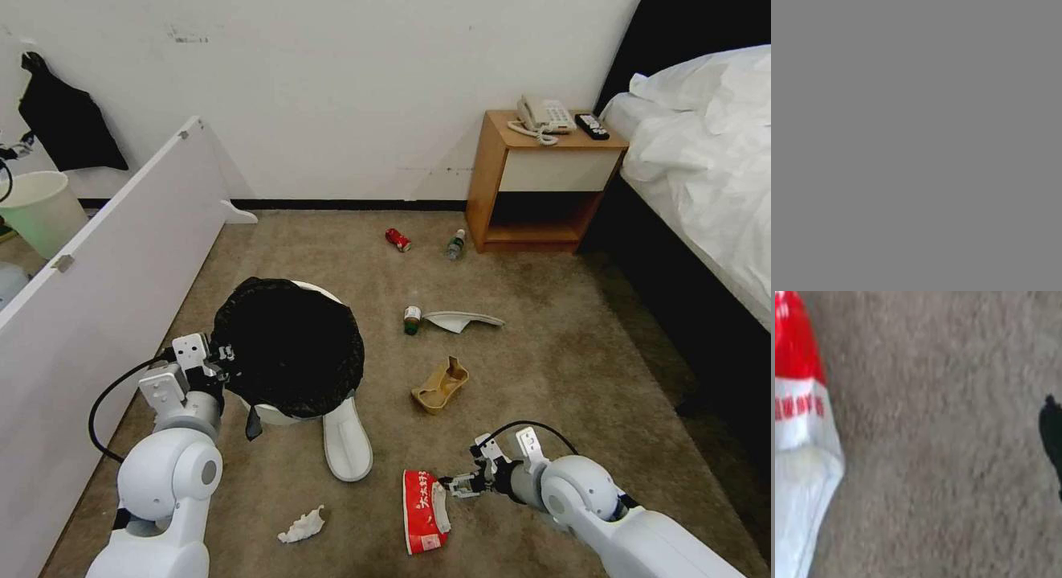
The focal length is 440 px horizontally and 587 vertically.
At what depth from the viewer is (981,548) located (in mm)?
224

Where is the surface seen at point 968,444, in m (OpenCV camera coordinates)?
(0.023, 0.003, 0.225)

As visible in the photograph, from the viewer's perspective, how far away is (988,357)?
0.737 feet

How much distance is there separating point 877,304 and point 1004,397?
7.1 cm

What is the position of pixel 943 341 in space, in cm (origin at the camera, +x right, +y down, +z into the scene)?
(1.1, -3.5, 22.6)

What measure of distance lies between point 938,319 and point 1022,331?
40 millimetres

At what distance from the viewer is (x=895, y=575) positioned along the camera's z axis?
0.23 metres

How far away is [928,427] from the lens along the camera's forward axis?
0.740ft

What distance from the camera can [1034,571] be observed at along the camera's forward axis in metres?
0.22

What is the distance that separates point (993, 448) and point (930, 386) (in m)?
0.04

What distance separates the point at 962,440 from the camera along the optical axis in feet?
0.74

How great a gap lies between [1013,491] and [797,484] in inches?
4.08

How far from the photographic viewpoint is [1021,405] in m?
0.22

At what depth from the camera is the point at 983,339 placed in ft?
0.74

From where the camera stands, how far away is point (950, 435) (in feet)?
0.74

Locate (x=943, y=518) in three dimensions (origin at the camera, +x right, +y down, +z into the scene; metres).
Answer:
(0.011, 0.031, 0.226)

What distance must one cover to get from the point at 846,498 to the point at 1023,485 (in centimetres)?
8.6
